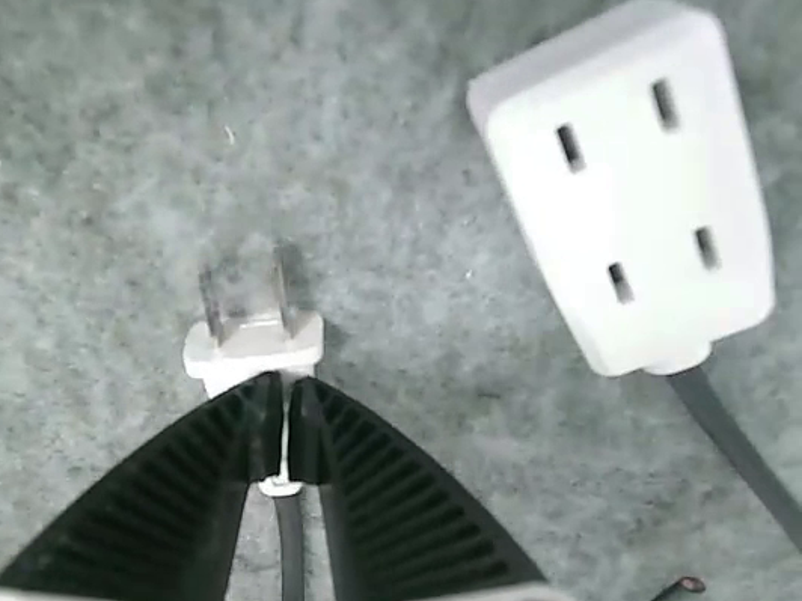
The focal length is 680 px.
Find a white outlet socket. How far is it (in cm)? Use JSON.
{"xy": [621, 186], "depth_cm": 8.9}
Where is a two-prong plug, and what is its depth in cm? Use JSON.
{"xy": [252, 333], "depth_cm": 12.1}
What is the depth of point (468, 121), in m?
0.102
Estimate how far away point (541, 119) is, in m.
0.086
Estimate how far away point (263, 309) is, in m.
0.120
